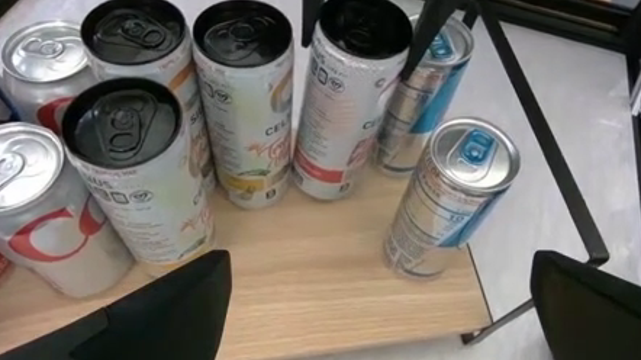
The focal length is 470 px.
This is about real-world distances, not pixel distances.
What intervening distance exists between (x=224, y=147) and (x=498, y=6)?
444 mm

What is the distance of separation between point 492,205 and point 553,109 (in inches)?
12.26

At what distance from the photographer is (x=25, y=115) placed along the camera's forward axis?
0.295 meters

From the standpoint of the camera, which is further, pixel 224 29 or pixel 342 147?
pixel 342 147

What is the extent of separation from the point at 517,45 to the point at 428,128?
0.299m

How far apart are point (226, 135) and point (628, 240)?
0.389 m

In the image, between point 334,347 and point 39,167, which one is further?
point 334,347

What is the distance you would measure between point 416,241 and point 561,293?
22.1cm

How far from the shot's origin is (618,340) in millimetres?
76

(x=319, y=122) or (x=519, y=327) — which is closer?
(x=319, y=122)

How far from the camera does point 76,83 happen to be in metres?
0.282

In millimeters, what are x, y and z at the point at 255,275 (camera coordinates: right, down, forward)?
(-47, 70, 347)

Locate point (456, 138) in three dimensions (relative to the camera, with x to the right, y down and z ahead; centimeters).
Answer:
(7.8, -2.4, 26.8)

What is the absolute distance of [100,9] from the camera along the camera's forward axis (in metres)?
0.263

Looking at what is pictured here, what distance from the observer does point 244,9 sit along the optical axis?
27.2 centimetres

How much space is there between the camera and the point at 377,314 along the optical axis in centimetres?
33.8

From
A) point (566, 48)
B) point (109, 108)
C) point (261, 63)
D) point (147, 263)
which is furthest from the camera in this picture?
point (566, 48)

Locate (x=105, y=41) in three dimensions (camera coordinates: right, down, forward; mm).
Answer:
(-115, -74, 254)

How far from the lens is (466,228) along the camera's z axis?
0.288 m

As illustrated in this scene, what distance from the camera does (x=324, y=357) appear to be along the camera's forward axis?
1.182ft

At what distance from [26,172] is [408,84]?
0.756 ft

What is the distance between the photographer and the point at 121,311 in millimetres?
74

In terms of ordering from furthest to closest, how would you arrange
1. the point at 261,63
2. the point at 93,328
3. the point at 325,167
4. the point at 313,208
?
the point at 313,208 > the point at 325,167 > the point at 261,63 > the point at 93,328
